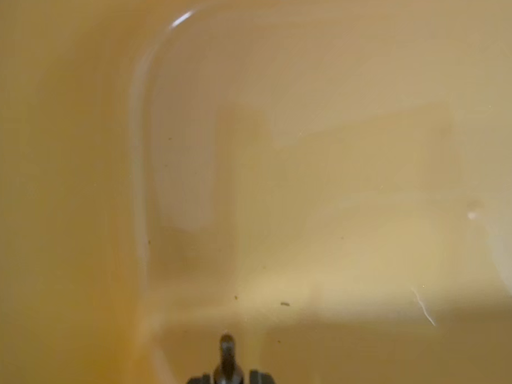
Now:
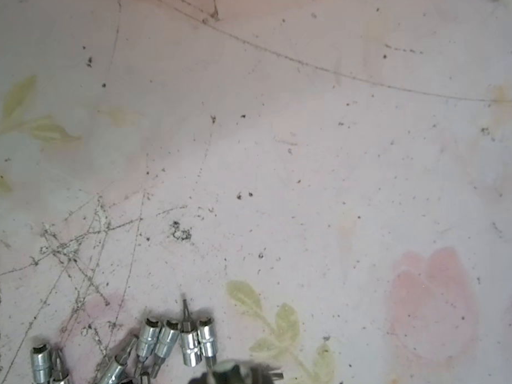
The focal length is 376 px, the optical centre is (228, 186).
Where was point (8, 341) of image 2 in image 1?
out of view
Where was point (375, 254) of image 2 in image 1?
out of view
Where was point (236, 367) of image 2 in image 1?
on the gripper
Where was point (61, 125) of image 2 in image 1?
out of view
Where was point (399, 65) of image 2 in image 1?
out of view
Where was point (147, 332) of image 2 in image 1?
out of view
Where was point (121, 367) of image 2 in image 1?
out of view
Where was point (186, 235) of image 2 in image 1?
out of view
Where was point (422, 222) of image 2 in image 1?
out of view
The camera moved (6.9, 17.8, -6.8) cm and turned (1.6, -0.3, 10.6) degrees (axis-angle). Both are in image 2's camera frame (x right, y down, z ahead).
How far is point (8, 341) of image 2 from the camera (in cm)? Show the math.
Same point in image 1: out of view, so can't triangulate
Depth by eye: about 21.9 cm
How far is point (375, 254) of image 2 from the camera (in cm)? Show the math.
Same point in image 1: out of view, so can't triangulate
Depth by eye: about 21.7 cm
